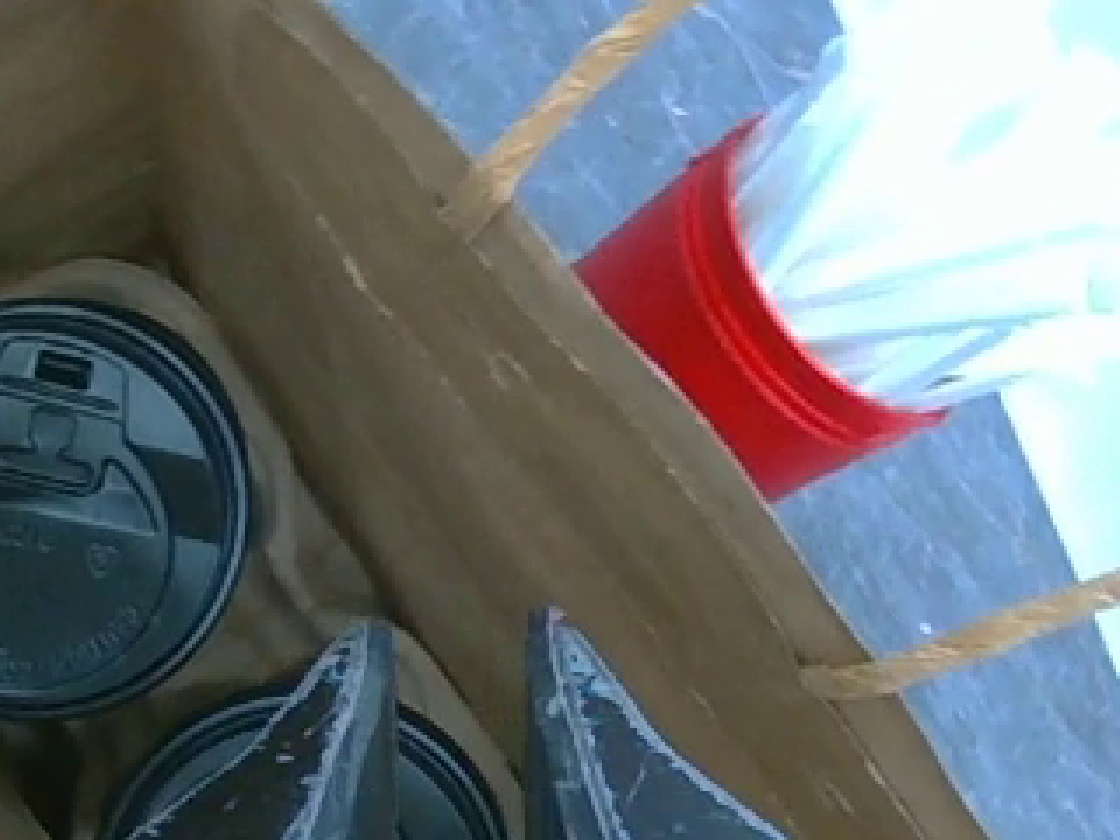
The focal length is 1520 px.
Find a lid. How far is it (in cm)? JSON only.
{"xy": [33, 456], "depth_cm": 30.9}
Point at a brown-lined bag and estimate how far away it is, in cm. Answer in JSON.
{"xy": [15, 71], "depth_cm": 22.7}
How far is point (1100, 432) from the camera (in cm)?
73.8
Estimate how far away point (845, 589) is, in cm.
62.9
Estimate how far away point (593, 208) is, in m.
0.63
